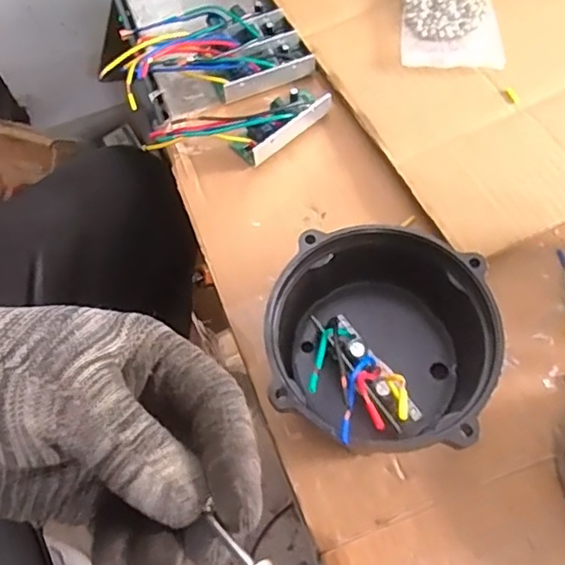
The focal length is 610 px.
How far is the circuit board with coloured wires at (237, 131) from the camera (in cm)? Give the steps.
Edges: (146, 147), (331, 97)
Physical size ≈ 15.3 cm
Size in pixels = sqrt((331 - 146)^2 + (147 - 97)^2) = 192 px
Depth = focal length * physical size / size in pixels = 610 * 15.3 / 192 = 48.6 cm
